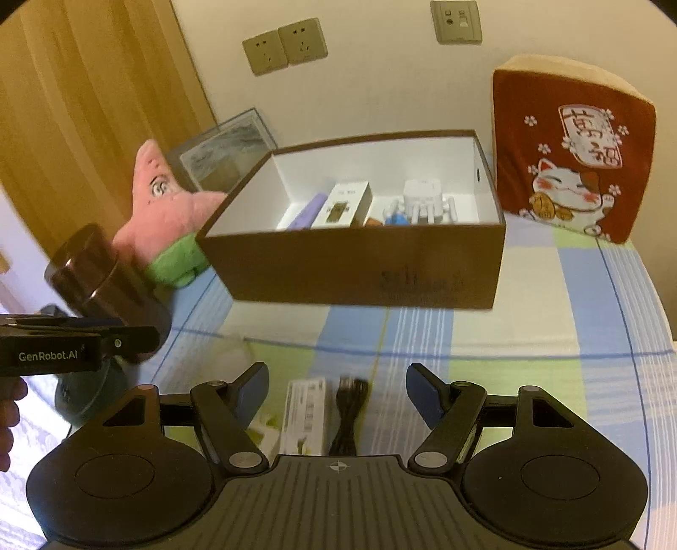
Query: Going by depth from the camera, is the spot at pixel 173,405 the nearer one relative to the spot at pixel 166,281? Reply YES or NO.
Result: YES
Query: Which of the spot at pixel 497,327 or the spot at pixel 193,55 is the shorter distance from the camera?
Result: Should be the spot at pixel 497,327.
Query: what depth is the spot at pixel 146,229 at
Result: 0.404m or so.
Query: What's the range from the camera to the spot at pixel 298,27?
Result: Around 0.442m.
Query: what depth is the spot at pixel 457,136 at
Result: Roughly 0.403m.
